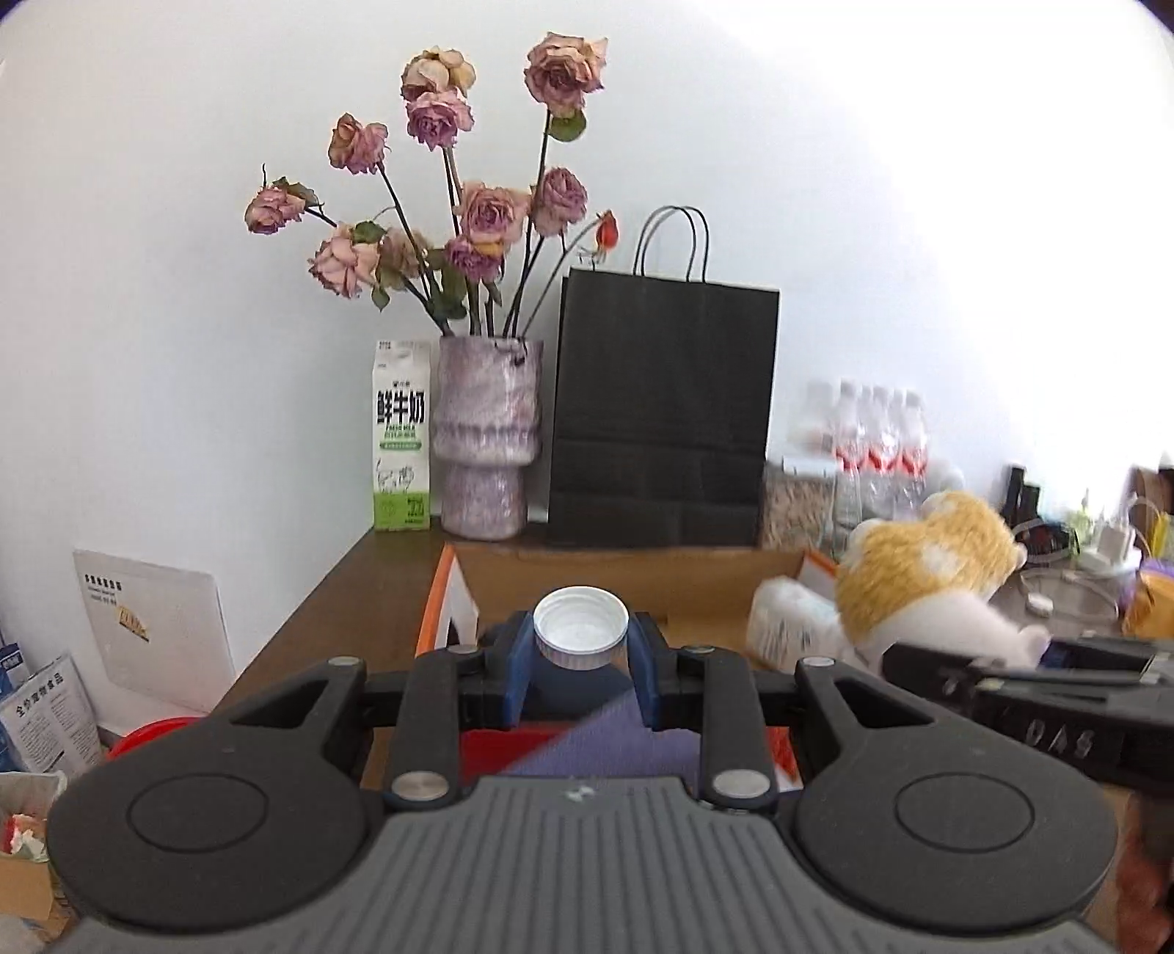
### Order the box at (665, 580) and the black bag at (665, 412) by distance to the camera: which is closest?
box

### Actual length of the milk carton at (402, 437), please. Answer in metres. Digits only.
0.238

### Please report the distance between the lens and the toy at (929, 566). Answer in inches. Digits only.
7.7

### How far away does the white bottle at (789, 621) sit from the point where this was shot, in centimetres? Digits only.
38.5

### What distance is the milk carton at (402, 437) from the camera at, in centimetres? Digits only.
64.1

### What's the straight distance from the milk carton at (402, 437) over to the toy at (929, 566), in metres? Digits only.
0.583

